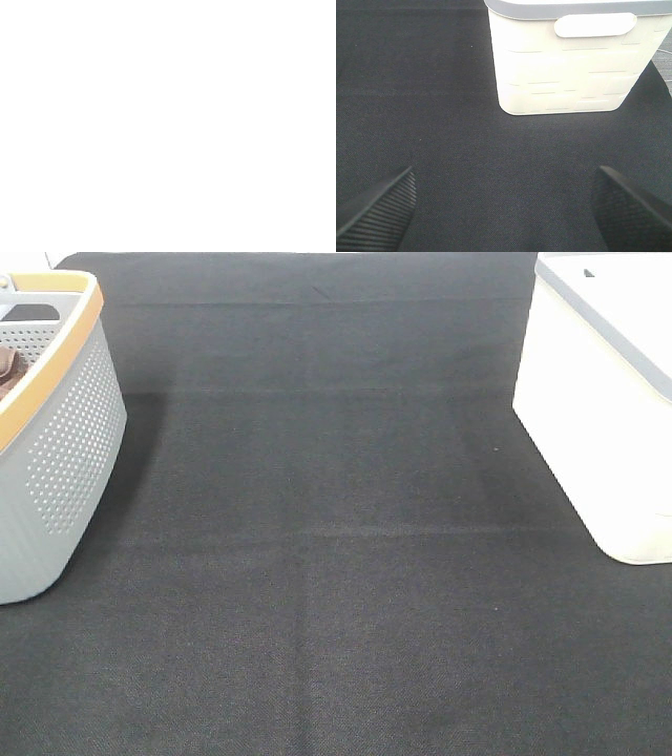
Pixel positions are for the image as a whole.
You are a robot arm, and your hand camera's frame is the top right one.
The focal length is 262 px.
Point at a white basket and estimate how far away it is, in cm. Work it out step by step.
Location: (567, 69)
Endpoints: (493, 57), (651, 57)
Size in pixels = 651 − 493 = 158 px
True size ≈ 20.9 cm
Distance = focal length × true size / size in pixels = 262 × 20.9 / 158 = 34.7 cm
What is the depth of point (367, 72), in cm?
51.4
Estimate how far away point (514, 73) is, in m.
0.363
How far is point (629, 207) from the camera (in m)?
0.090
